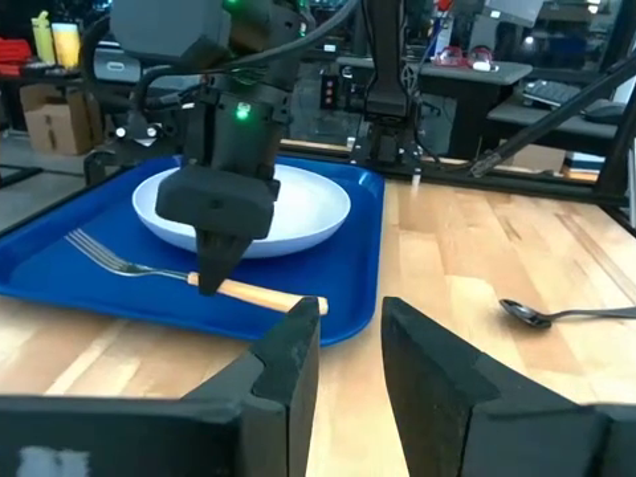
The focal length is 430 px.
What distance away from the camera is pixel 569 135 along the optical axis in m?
0.940

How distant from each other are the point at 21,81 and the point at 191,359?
2.261m

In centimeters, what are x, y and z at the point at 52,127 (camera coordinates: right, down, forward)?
(-202.5, -84.2, 320.9)

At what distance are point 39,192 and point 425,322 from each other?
3.468 metres

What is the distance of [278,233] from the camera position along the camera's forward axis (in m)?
0.493

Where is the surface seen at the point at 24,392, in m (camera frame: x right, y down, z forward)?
(-0.191, 0.100, 0.271)

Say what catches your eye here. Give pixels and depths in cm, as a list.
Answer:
- fork [147, 269]: 41.2 cm

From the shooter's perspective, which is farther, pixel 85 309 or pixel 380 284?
pixel 380 284

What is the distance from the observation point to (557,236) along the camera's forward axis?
0.580 metres

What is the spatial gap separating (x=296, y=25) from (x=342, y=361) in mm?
236

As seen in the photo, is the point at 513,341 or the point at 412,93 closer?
the point at 513,341

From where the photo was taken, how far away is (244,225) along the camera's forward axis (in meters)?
0.244

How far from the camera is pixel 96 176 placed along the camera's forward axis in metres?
0.617

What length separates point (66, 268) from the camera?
0.403 m

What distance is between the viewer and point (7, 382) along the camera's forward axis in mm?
277

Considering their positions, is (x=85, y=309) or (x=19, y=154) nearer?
(x=85, y=309)

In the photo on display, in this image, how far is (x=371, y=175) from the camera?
0.658 metres

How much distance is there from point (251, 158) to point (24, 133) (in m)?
4.251
